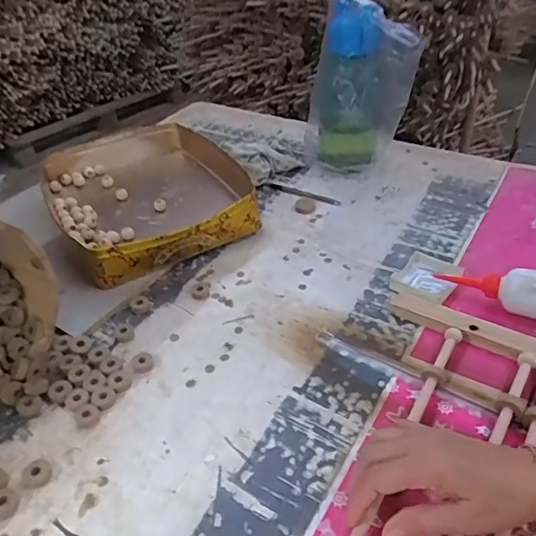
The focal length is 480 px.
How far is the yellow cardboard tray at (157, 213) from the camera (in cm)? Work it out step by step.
Opposite edges: (61, 232), (239, 163)
Actual span ≈ 32.6 cm
Apparent span = sqrt((239 - 61)^2 + (232 - 163)^2) = 191 px
Distance = focal length * actual span / apparent span = 480 * 32.6 / 191 = 81.9 cm
